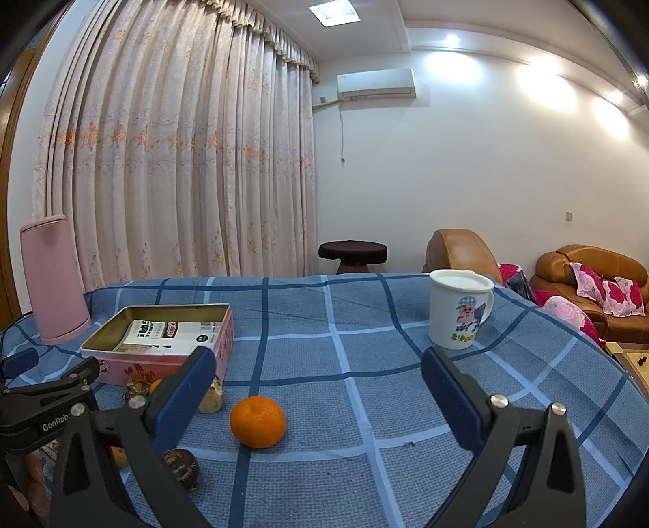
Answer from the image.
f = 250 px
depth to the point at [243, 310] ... 39.7 centimeters
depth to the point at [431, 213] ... 221.3 centimeters
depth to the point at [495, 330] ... 30.6 centimeters
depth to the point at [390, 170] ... 226.4 centimeters
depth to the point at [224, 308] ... 36.4 centimeters
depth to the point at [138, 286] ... 40.8 centimeters
